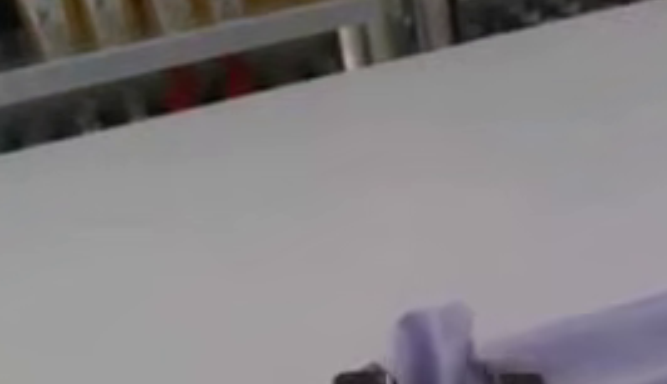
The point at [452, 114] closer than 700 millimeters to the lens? Yes.
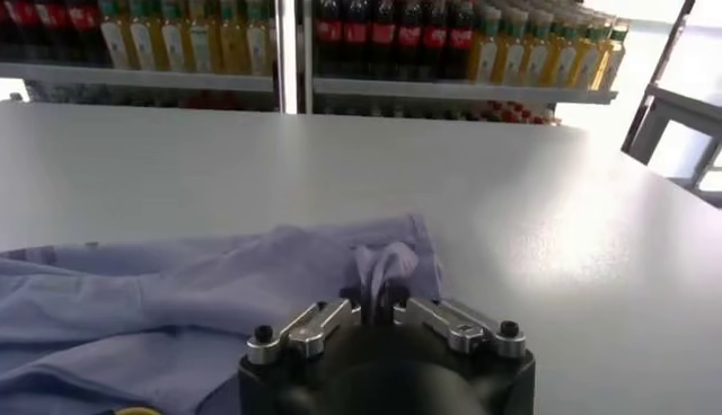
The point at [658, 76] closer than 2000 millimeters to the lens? Yes.
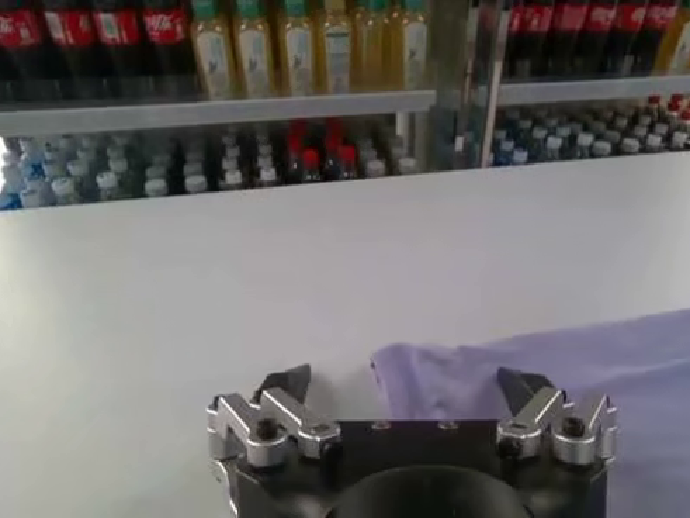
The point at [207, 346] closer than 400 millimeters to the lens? Yes.
